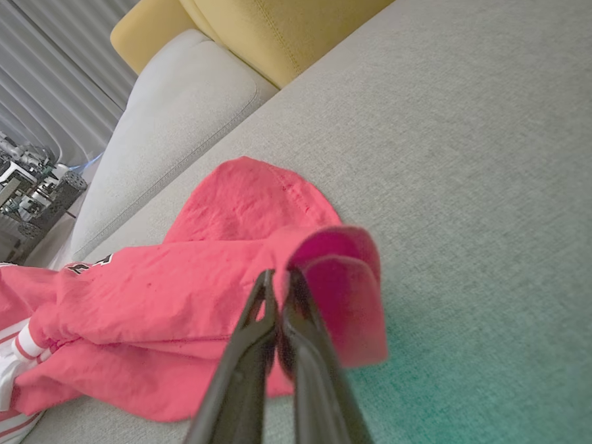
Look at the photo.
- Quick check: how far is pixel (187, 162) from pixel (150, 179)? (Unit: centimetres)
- ~7.7cm.
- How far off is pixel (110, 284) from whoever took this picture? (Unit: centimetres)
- ~19.1cm.
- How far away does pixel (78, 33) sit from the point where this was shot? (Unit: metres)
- ~2.572m.
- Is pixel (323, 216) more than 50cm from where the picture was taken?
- Nope.
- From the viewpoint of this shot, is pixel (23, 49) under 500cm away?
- Yep.
